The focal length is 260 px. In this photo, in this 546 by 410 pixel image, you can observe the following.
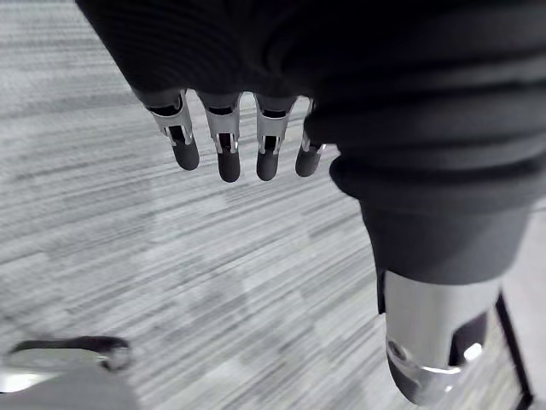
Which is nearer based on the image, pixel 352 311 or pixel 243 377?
pixel 243 377

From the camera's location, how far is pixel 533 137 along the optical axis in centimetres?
6.6

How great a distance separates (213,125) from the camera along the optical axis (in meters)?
0.131

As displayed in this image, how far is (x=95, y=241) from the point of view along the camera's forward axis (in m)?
0.518

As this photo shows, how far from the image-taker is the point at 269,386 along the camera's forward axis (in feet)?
2.062

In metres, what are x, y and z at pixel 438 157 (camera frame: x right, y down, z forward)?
(0.044, -0.016, 0.072)

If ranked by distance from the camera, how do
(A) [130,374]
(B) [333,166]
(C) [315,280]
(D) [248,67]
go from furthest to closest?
1. (C) [315,280]
2. (A) [130,374]
3. (B) [333,166]
4. (D) [248,67]

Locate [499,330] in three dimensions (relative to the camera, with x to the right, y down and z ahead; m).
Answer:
(1.030, 0.551, 1.209)

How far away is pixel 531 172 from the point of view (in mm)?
71

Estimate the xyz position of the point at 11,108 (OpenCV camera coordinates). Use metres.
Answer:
(-0.522, -0.205, 0.496)

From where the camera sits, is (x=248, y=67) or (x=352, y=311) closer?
(x=248, y=67)

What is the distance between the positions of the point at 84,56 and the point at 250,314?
70.7cm

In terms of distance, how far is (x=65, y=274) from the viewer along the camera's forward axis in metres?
0.485

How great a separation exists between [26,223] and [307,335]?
66.5cm

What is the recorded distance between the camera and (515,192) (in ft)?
0.237

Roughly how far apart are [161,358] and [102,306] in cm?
15.7

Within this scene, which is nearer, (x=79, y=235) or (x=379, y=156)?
(x=379, y=156)

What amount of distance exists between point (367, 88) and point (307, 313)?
0.720 metres

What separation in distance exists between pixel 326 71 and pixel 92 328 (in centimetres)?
61.2

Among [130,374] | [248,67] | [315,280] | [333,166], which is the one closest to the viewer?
[248,67]

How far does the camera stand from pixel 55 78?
1.784 ft

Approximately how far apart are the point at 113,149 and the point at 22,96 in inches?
7.29

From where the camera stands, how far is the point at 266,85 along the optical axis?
85mm
